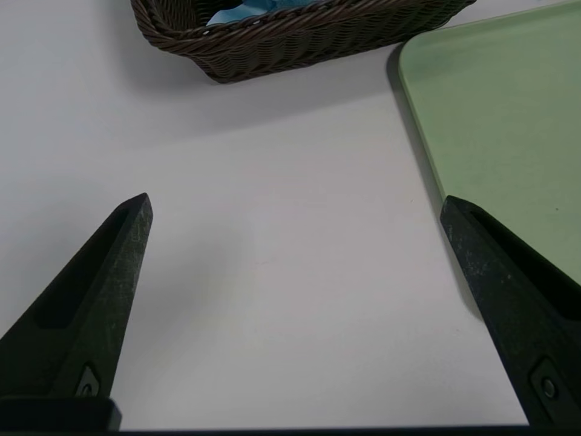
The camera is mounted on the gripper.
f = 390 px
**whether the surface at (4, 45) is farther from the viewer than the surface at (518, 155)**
Yes.

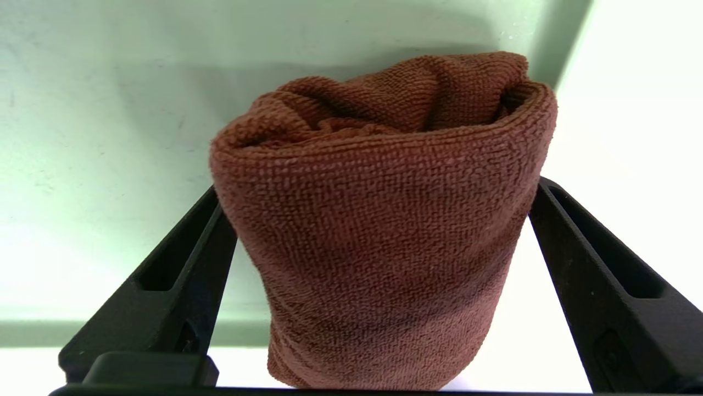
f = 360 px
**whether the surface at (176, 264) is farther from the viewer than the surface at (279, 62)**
No.

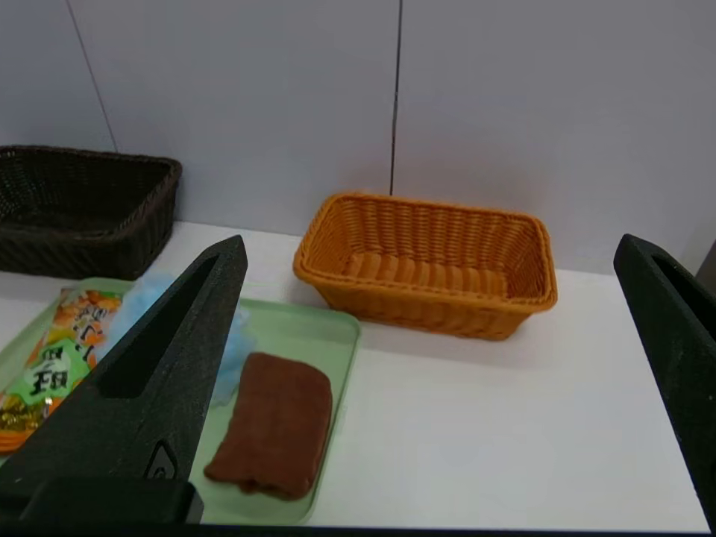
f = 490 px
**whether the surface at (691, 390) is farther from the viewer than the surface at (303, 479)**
No.

